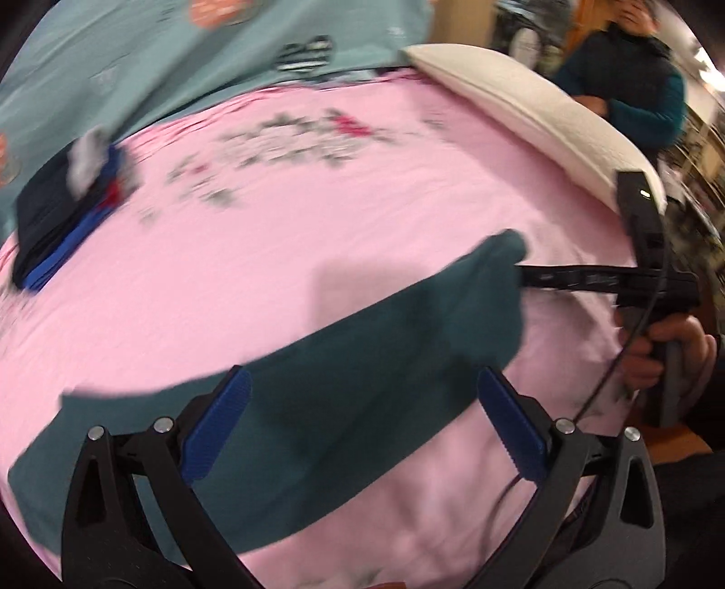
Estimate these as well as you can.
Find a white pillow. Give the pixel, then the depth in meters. <535, 118>, 0.362 m
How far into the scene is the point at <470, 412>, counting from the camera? About 0.179 m.
